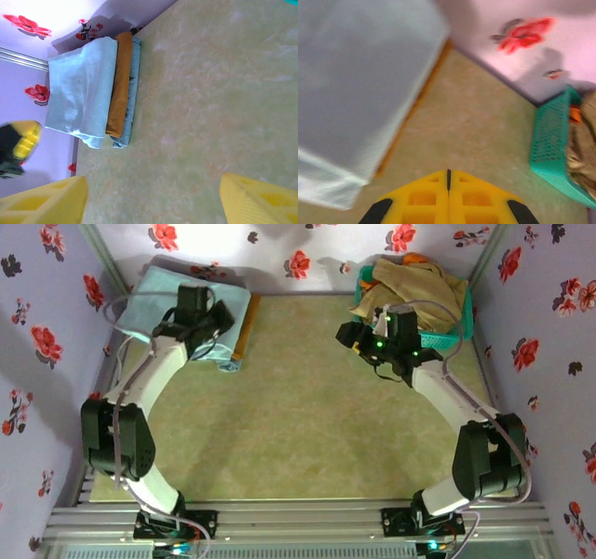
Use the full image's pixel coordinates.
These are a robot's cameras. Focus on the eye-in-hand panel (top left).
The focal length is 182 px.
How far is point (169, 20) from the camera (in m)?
0.411
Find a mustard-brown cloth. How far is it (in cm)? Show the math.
Location: (120, 84)
Endpoints: (114, 137), (125, 32)
Size in pixels = √((125 - 114)² + (137 - 32)²) = 106 px
True size ≈ 26.2 cm
Distance = focal length · true size / size in pixels = 182 · 26.2 / 106 = 45.0 cm
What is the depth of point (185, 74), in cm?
35.0
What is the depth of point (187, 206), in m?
0.300
